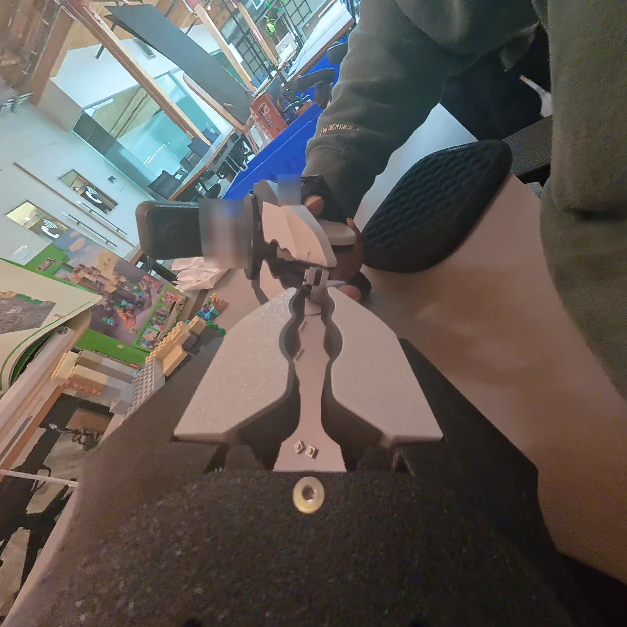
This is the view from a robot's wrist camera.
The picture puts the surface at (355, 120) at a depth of 25 centimeters.
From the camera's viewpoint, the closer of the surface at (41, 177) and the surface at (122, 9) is the surface at (122, 9).
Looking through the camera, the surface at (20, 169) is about 396 centimeters away.
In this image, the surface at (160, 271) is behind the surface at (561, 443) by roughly 119 centimeters.
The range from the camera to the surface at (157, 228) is 20 centimeters.
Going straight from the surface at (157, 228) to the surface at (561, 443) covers 29 centimeters.
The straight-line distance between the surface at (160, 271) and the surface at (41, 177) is 490 centimeters.
